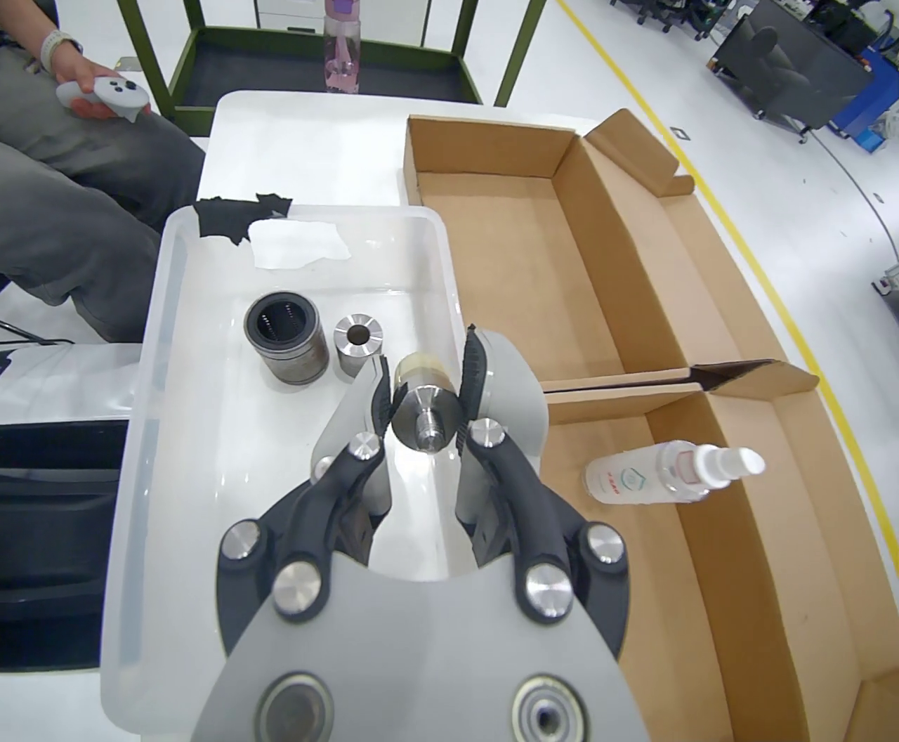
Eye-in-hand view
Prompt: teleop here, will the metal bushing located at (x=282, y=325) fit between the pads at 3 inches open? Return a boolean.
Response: true

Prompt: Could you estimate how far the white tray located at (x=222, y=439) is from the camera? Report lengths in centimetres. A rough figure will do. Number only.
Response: 27

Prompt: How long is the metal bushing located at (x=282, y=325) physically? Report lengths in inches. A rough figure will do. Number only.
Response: 3

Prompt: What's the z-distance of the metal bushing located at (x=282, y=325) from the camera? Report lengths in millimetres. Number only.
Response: 275

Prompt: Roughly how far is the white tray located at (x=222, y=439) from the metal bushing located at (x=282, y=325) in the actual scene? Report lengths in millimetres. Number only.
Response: 103

